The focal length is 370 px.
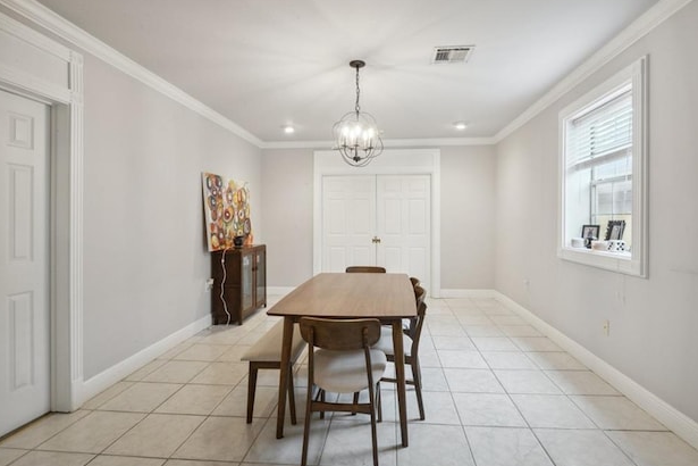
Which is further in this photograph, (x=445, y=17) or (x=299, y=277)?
(x=299, y=277)

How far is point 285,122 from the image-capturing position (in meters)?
4.77

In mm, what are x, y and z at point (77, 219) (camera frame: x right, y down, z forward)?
(-1812, -87, 2448)

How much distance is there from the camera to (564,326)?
3.51 m

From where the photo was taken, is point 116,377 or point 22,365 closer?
point 22,365

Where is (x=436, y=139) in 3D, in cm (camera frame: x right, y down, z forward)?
(136, -145, 569)

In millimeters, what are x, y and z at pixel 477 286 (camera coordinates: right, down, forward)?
(2016, 847, 5748)

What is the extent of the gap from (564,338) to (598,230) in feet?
3.51

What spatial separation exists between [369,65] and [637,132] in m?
1.98

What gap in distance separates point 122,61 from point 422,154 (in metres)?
4.11

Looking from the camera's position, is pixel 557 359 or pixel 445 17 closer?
pixel 445 17

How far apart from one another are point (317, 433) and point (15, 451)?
1.62 m

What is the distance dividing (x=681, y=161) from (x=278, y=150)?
16.5ft

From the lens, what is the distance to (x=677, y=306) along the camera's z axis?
2.13m

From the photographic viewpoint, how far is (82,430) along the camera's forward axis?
2.19m

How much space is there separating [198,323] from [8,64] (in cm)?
280

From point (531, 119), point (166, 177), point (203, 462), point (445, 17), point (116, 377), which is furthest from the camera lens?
point (531, 119)

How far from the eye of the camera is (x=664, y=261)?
87.3 inches

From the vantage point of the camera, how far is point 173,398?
102 inches

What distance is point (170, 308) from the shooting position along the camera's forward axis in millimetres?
3563

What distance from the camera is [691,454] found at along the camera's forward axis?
1928 millimetres

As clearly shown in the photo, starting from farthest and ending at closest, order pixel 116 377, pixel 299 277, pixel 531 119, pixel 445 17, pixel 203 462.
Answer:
pixel 299 277
pixel 531 119
pixel 116 377
pixel 445 17
pixel 203 462

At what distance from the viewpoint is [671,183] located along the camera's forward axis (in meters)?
2.17
